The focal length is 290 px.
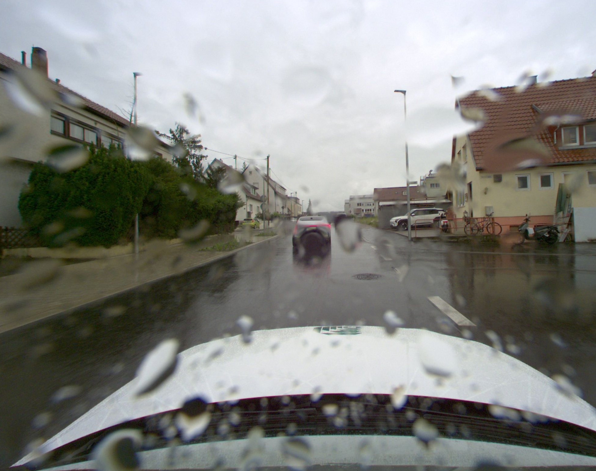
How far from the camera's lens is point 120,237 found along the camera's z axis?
13.0m

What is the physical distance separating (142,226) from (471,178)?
17819mm

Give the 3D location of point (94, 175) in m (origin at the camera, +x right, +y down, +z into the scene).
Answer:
(-7.61, -2.28, 12.07)

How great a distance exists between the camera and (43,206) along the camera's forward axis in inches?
463

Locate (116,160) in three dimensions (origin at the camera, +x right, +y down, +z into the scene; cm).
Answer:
(-700, -294, 1229)

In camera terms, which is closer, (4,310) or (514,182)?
(4,310)

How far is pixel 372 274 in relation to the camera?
7.22m

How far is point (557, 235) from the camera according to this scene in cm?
1202

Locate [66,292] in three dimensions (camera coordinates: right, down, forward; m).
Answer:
(-8.21, 1.96, 11.92)

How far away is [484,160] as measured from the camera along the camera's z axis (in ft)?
46.9

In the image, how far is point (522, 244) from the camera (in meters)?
12.1

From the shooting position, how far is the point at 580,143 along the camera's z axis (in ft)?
43.5

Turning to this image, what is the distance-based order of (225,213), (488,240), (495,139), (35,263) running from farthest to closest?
(225,213)
(495,139)
(488,240)
(35,263)

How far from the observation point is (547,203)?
44.2 feet

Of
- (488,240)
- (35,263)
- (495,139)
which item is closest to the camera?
(35,263)

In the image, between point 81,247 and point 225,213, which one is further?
point 225,213

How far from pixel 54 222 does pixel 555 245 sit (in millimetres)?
19931

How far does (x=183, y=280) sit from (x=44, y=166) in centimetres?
786

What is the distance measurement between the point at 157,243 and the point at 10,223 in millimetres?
5111

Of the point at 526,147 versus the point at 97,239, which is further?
the point at 526,147

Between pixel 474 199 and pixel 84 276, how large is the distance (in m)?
18.8

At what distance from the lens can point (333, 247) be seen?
46.9 ft

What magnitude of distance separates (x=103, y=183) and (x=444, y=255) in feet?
55.1
